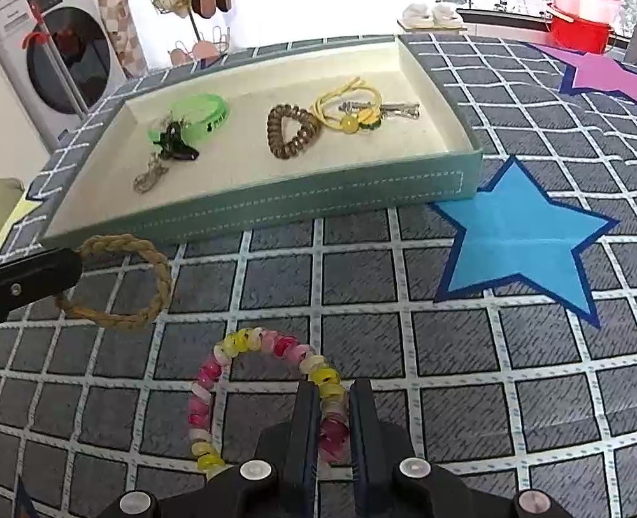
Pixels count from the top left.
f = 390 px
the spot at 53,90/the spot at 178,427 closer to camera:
spot at 178,427
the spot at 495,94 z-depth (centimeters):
30.5
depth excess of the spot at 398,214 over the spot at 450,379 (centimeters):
6.8
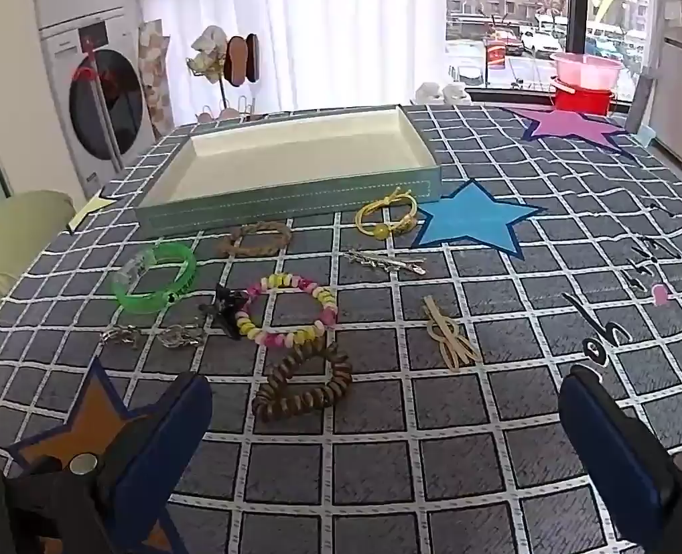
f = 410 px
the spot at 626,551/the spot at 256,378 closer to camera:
spot at 626,551
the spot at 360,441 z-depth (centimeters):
19.6
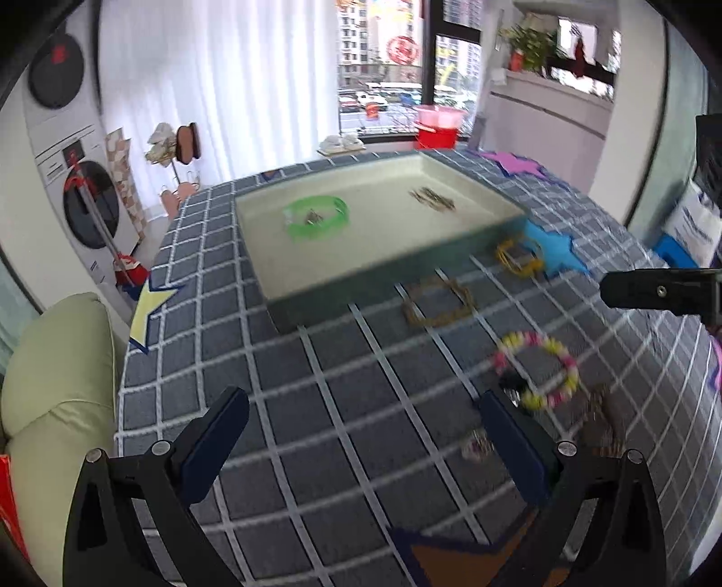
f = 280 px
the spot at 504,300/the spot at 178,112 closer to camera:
spot at 504,300
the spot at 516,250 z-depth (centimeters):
26.5
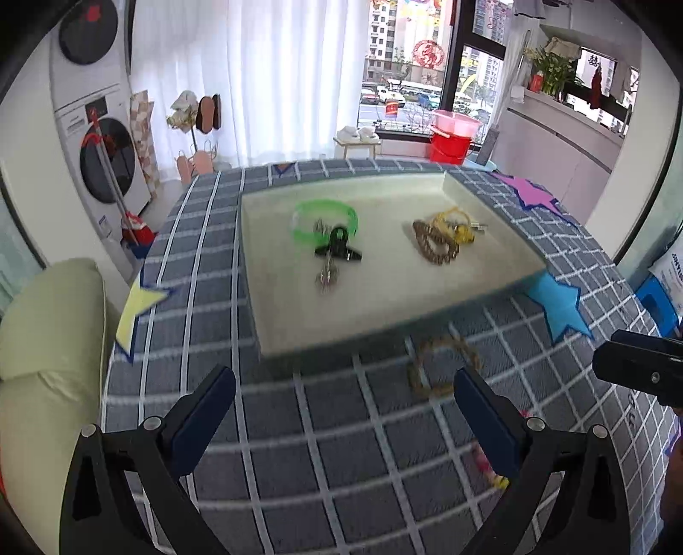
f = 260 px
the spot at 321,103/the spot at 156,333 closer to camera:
spot at 156,333
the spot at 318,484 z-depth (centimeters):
12.6
